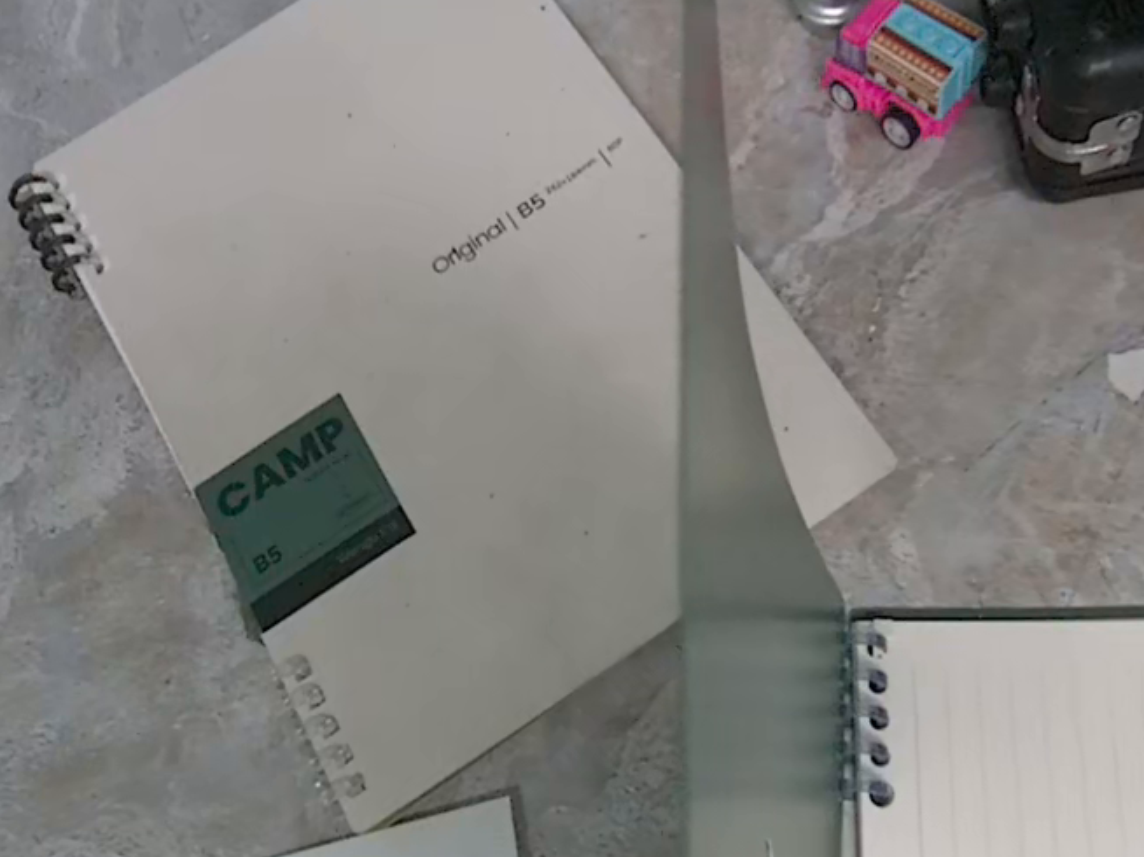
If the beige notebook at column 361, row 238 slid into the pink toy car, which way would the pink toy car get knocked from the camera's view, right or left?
right
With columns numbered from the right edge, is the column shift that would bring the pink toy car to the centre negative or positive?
positive
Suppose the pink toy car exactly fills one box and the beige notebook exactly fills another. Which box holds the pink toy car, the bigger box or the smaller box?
the smaller box
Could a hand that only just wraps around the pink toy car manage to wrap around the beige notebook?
no
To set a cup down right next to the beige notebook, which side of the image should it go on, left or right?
left
